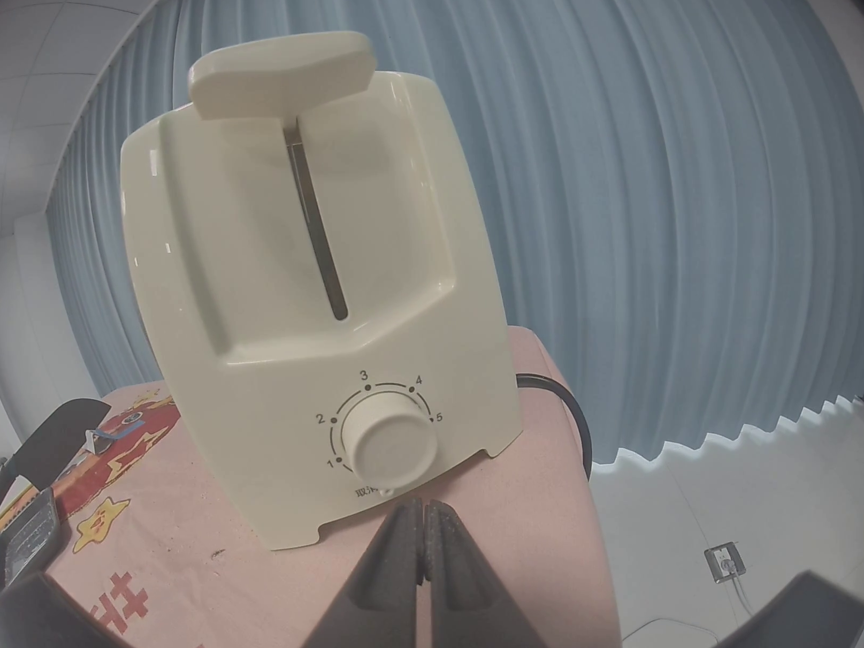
Is the dial small enough across to fit a 1.5 cm opening?
Nope
Camera-to-dial range? [cm]
Approximately 8.2 cm
